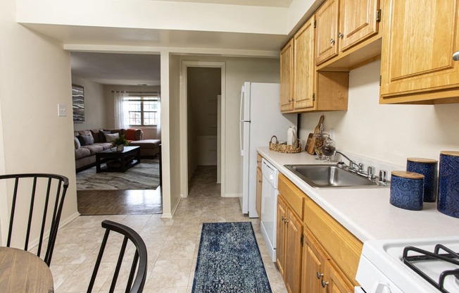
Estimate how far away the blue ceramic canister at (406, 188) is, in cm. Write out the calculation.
Opposite edges: (406, 171), (406, 210)
Real size ≈ 15.3 cm
Size in the image = 210 − 171 = 39 px
Focal length ≈ 240 px
Distance = focal length × real size / size in the image = 240 × 15.3 / 39 = 94.2 cm
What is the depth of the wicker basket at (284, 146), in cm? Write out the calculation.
Opposite edges: (268, 142), (301, 146)
Real size ≈ 34.7 cm
Size in the image = √((301 − 268)² + (146 − 142)²) = 33 px
Distance = focal length × real size / size in the image = 240 × 34.7 / 33 = 252.4 cm
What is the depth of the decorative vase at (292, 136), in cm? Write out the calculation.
Opposite edges: (292, 126), (291, 145)
Real size ≈ 21.7 cm
Size in the image = √((292 − 291)² + (145 − 126)²) = 19 px
Distance = focal length × real size / size in the image = 240 × 21.7 / 19 = 274.1 cm
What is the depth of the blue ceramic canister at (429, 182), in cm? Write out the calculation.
Opposite edges: (424, 158), (424, 202)
Real size ≈ 19.1 cm
Size in the image = 202 − 158 = 44 px
Distance = focal length × real size / size in the image = 240 × 19.1 / 44 = 104.2 cm
